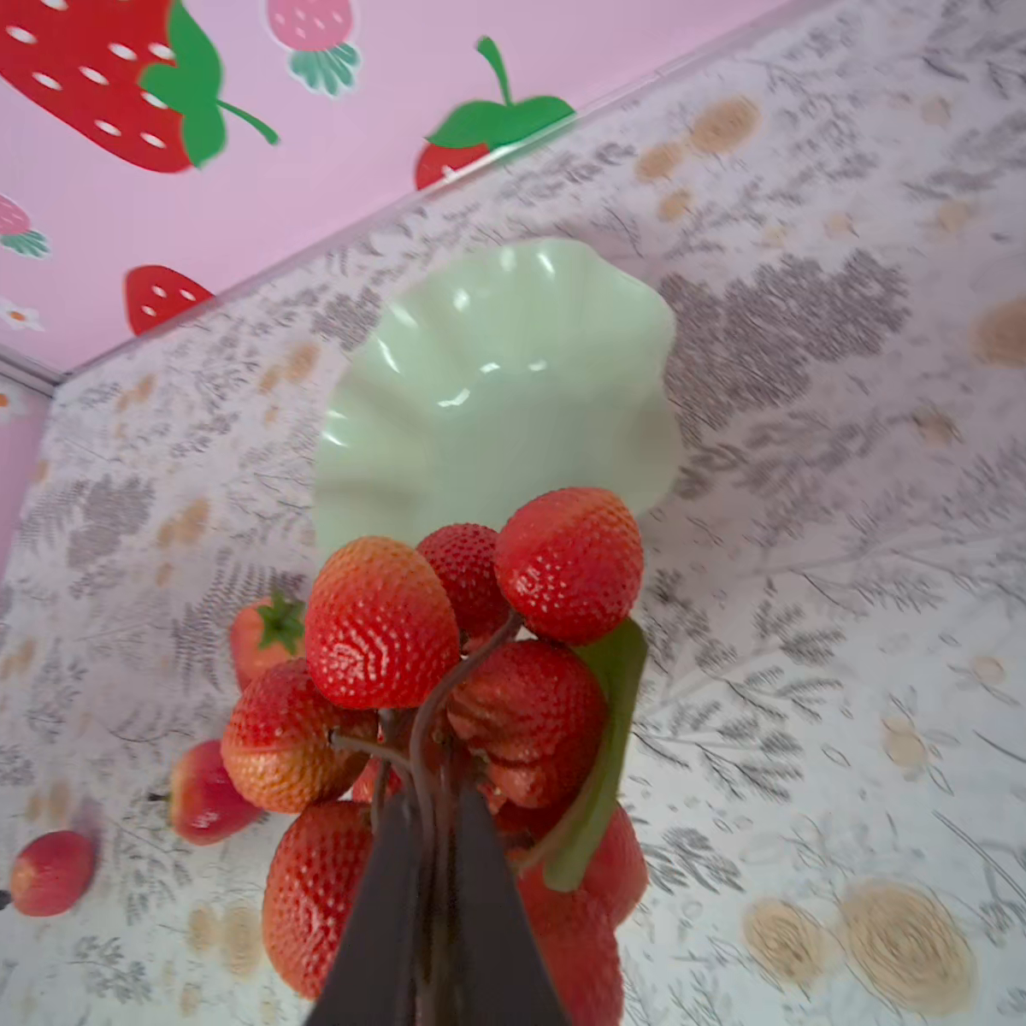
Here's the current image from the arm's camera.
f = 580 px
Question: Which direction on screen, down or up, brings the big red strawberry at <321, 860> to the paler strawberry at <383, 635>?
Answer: up

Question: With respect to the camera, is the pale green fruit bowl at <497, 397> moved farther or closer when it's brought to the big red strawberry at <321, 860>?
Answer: closer

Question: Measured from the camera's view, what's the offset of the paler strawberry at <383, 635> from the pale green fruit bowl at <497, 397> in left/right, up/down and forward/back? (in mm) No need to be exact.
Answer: 49 mm left / 88 mm down / 276 mm back

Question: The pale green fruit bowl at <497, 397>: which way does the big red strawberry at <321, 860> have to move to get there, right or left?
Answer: right

